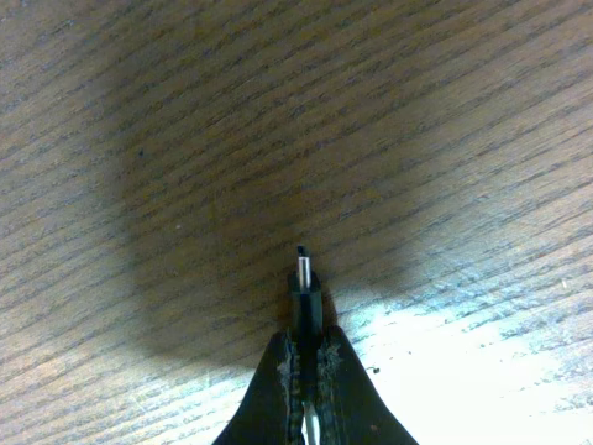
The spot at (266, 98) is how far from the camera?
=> 0.082 m.
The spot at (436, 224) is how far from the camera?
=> 0.087 m.
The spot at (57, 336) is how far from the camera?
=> 0.098 m.
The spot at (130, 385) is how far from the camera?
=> 0.101 m.
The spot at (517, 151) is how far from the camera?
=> 0.082 m.
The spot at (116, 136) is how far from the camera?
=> 0.085 m.
